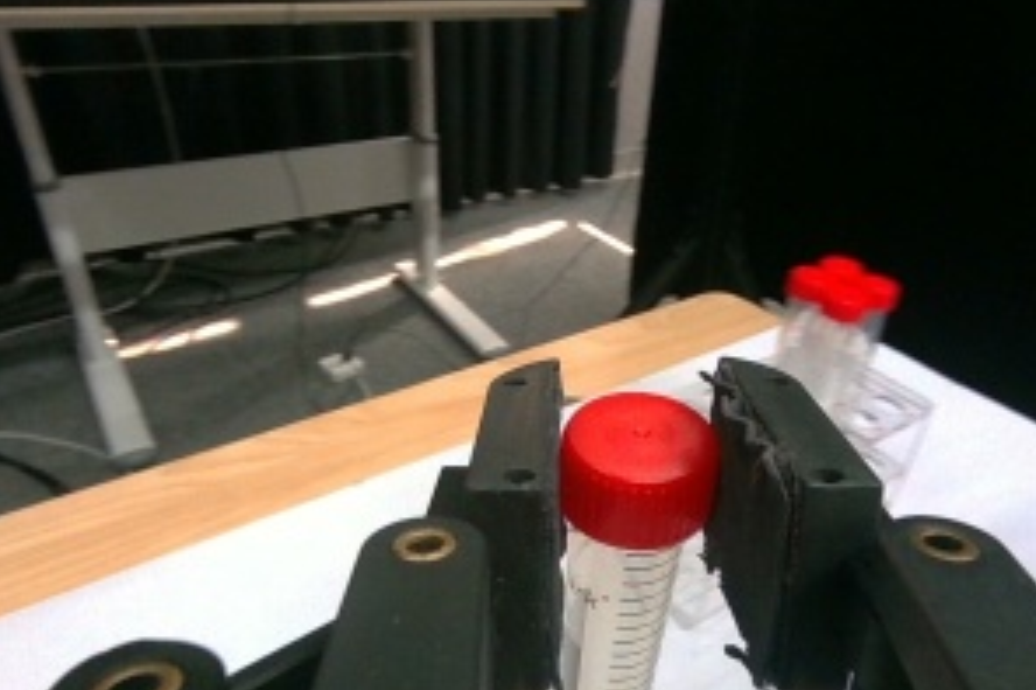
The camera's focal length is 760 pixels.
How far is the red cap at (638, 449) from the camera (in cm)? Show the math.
Actual size ≈ 1.9 cm
Endpoints: (638, 394), (638, 548)
Apparent size = 548 - 394 = 154 px
Depth = focal length * actual size / apparent size = 760 * 1.9 / 154 = 9.4 cm
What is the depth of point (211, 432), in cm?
142.6
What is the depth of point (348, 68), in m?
1.988
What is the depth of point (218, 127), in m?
1.841
